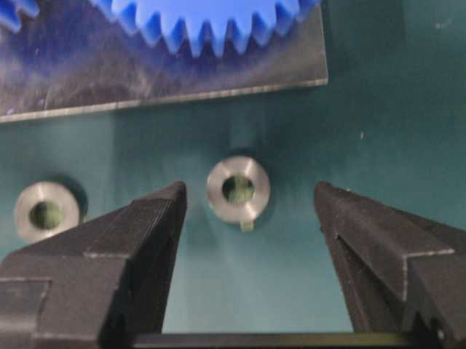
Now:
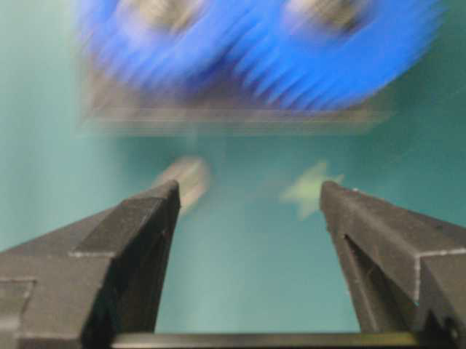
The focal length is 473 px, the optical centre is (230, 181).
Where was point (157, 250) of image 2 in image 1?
on the gripper
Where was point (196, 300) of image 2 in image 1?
out of view
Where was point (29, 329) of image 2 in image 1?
on the gripper
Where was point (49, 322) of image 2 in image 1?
on the gripper
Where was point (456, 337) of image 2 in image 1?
on the gripper
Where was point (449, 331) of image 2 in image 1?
on the gripper
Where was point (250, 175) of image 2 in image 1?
hidden
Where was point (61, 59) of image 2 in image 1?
out of view
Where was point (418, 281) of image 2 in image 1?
on the gripper
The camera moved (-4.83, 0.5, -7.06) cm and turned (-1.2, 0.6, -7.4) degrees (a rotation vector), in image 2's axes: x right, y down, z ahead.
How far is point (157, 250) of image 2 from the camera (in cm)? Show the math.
Match in image 1: it moves with the camera, so can't triangulate
Depth ≈ 12.8 cm
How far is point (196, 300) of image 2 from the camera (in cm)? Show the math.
Match in image 1: out of view, so can't triangulate
Depth ≈ 25.0 cm
